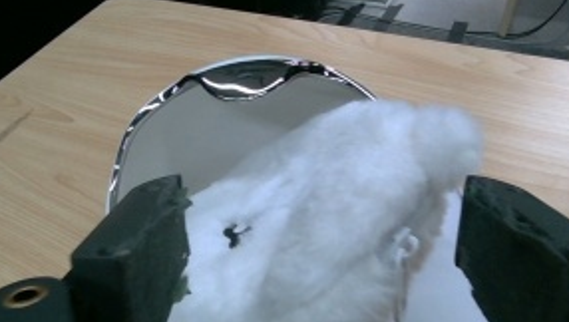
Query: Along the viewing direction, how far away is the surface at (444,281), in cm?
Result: About 21.9 cm
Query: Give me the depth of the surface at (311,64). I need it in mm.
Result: About 187 mm
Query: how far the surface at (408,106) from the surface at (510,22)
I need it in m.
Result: About 1.529 m
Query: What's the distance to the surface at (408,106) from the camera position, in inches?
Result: About 5.4 in
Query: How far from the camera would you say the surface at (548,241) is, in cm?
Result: About 7.0 cm
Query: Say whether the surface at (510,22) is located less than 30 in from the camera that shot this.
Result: No
